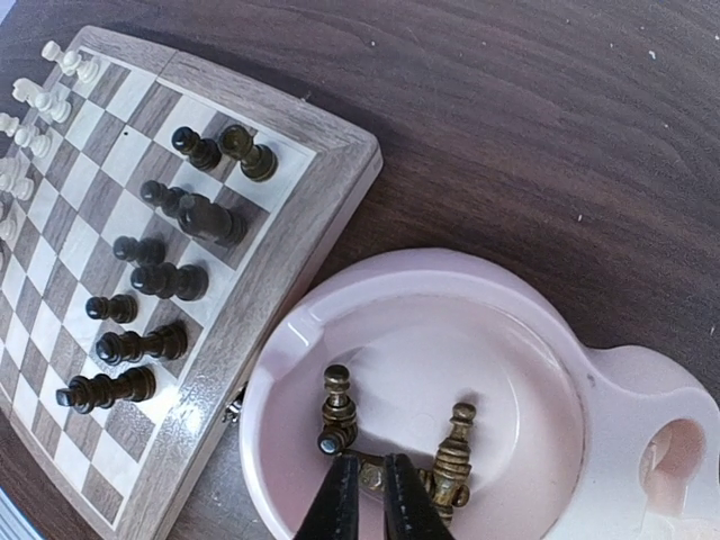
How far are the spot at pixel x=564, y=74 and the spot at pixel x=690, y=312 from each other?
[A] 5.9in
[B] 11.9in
A
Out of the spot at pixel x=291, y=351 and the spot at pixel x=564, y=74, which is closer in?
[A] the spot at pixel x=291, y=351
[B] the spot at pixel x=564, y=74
A
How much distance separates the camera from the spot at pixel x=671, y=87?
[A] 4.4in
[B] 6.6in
B
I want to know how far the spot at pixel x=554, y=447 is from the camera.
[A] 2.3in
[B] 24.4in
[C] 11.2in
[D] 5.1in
D
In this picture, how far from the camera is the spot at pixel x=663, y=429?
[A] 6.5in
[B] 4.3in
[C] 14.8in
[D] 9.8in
B
